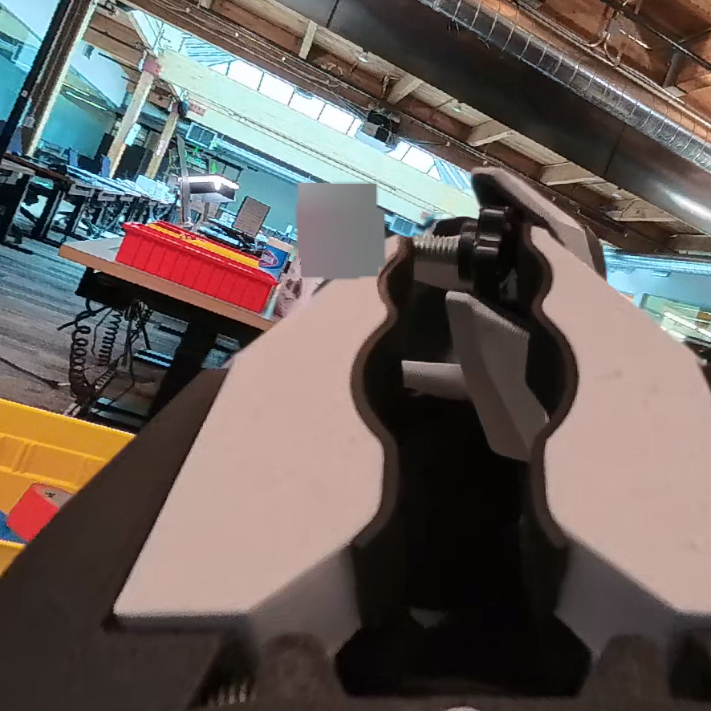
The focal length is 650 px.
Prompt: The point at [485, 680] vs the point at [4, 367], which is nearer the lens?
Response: the point at [485, 680]

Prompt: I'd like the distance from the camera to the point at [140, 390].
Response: 351 cm

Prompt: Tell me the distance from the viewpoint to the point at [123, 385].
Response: 353 cm

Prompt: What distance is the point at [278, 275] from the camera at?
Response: 217 cm

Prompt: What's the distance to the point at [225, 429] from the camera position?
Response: 9 cm

